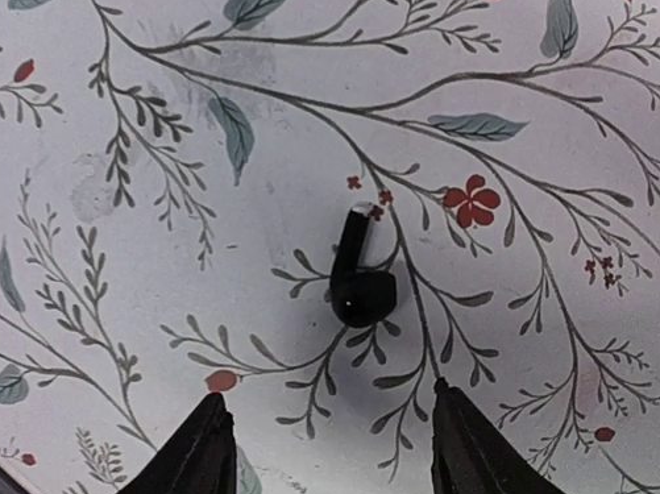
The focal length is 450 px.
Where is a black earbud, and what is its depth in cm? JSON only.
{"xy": [361, 295], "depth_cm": 11.3}
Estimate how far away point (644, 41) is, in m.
0.118
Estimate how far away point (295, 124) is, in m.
0.128
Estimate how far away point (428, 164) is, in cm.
12.4
